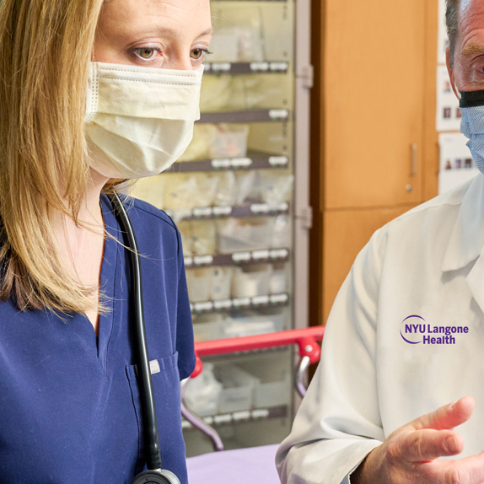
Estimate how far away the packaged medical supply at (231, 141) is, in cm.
438.3
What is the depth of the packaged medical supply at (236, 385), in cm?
456.6
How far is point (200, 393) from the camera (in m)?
4.441
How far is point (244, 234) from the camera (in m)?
4.504
